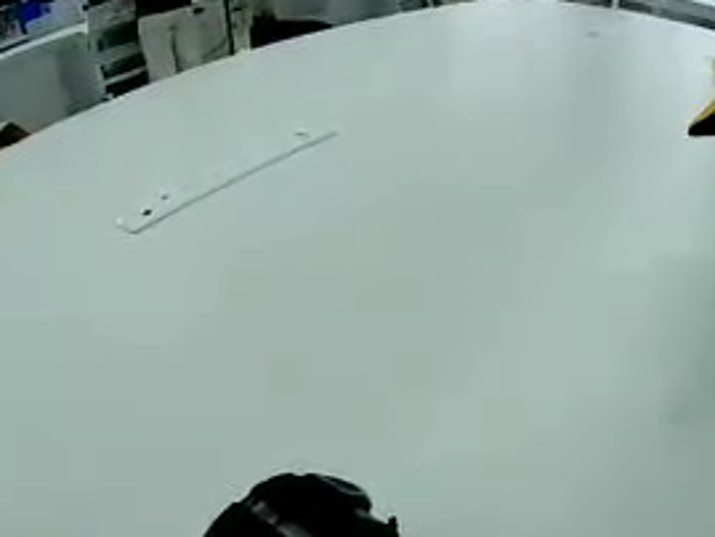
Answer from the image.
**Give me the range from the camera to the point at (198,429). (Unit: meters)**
0.320

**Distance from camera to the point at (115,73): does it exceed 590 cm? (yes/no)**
No

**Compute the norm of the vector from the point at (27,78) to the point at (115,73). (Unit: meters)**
2.044

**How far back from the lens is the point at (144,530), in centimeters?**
26.2

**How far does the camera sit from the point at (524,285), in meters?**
0.407

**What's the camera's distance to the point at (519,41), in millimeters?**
1163

